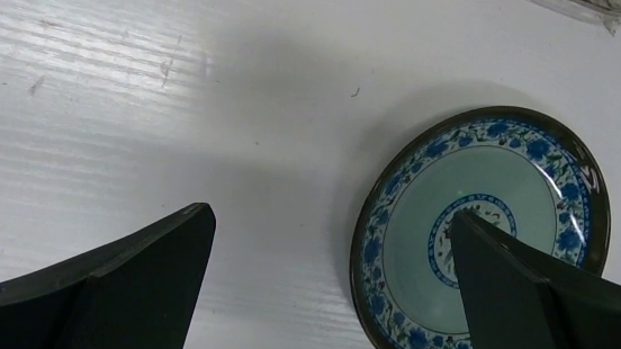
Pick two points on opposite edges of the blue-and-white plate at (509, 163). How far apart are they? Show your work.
Physical size ≈ 14.6 cm
Opposite edges: (366, 333), (580, 141)
Apparent size = sqrt((580 - 366)^2 + (333 - 141)^2) = 288 px
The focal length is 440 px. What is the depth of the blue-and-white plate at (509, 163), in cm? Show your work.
Distance from the camera = focal length * physical size / apparent size = 440 * 14.6 / 288 = 22.3 cm
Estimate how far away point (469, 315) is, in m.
0.13
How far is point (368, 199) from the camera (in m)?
0.20
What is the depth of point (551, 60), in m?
0.23
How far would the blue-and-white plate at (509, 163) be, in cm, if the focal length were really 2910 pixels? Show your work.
Distance from the camera = focal length * physical size / apparent size = 2910 * 14.6 / 288 = 147.5 cm
